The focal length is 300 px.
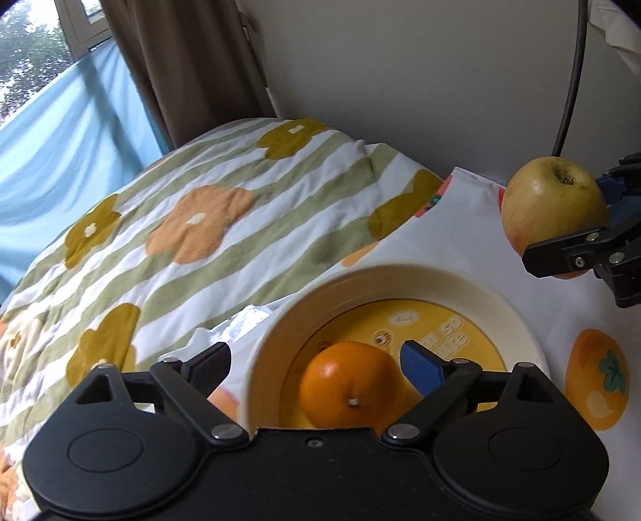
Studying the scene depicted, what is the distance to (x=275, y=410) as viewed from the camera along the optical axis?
0.606 ft

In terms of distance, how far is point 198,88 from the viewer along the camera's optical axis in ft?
3.24

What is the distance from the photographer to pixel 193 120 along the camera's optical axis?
1.06m

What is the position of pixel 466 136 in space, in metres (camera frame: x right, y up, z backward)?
(0.401, 0.376, -0.652)

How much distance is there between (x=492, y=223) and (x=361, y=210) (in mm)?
334

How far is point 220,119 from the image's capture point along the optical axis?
1141 millimetres

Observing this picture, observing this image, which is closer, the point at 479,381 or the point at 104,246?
the point at 479,381

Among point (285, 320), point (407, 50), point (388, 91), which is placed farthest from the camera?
point (388, 91)

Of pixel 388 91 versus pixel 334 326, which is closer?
pixel 334 326

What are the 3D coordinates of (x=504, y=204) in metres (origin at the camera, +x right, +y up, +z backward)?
(0.108, 0.043, -0.142)

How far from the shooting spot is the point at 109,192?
42.79 inches

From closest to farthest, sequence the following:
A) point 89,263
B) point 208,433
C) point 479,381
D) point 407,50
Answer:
point 208,433
point 479,381
point 407,50
point 89,263

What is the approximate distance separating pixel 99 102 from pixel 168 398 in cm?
140.5

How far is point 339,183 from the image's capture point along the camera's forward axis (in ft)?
2.08

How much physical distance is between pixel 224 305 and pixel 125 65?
46.67 inches

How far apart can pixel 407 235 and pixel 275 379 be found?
0.18 meters

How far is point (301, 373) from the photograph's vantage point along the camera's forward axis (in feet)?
0.67

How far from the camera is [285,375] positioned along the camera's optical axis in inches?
7.90

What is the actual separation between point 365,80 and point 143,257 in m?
0.80

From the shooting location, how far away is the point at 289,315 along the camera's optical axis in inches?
8.14

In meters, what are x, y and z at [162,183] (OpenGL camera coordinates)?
(-0.479, 0.297, -0.812)

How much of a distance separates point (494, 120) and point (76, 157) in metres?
1.51

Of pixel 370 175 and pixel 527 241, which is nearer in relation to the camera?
pixel 527 241
